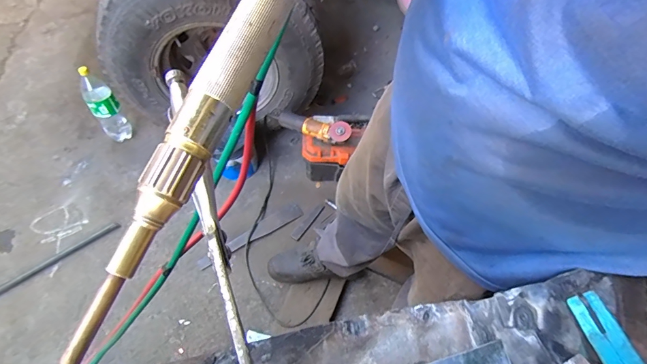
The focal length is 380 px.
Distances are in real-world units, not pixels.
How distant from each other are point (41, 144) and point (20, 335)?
2.492 feet

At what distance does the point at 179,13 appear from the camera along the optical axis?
3.622 ft

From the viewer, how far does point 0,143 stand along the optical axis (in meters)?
1.516

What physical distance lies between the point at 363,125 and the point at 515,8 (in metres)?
1.232

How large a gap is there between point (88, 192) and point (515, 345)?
156.5 centimetres

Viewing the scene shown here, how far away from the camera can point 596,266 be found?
369 mm

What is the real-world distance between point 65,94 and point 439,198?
74.37 inches

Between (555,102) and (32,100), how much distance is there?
200.7 centimetres

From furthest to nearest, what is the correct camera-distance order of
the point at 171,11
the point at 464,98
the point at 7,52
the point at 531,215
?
the point at 7,52, the point at 171,11, the point at 531,215, the point at 464,98

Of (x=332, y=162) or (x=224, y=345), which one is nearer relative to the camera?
(x=224, y=345)

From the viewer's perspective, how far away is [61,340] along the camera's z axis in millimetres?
1174

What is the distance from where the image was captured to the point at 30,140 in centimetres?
153.9

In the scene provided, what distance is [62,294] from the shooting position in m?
1.238

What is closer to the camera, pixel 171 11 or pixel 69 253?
pixel 171 11

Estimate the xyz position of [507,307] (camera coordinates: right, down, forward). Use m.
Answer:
(0.138, 0.094, 0.285)

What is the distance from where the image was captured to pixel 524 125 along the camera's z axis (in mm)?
264

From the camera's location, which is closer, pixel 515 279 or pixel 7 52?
pixel 515 279

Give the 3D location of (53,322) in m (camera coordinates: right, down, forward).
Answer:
(-0.844, 0.437, 1.187)

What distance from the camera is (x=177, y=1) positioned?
1.070 m

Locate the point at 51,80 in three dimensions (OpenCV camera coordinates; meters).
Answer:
(-1.250, -0.468, 1.746)

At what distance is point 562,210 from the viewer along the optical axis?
0.308 metres

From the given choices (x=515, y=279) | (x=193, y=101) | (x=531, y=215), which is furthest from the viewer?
(x=515, y=279)

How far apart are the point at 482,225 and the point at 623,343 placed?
153 mm
